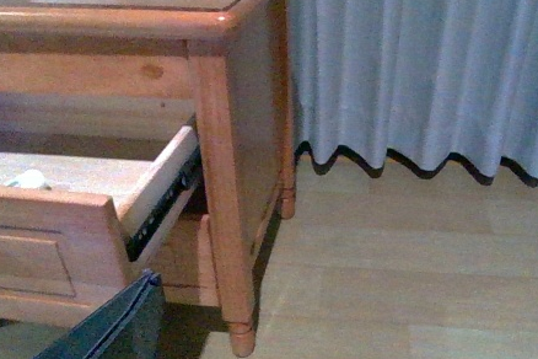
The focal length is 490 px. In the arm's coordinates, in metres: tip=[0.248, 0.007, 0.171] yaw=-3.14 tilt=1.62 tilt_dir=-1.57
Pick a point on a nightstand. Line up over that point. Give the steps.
Nightstand: pixel (222, 16)
Spot straight below the gripper: below the picture
Error right in the picture: about -0.094 m
Error up in the picture: about 0.373 m
Picture right, in the arm's axes = (cos(yaw), sin(yaw)) = (cos(-3.14), sin(-3.14)) = (-1.000, -0.002)
Picture up, in the arm's axes = (-sin(yaw), cos(yaw)) = (0.002, -1.000)
Move = error right * picture right + error up * picture up = -0.094 * (-1.000, -0.002) + 0.373 * (0.002, -1.000) = (0.095, -0.373) m
New position = tip + move = (0.248, 0.007) + (0.095, -0.373) = (0.343, -0.366) m
Length of the move = sqrt(0.095^2 + (-0.373)^2) = 0.385 m
Lined up to begin with (within 0.02 m)? 0.385 >= 0.02, so no
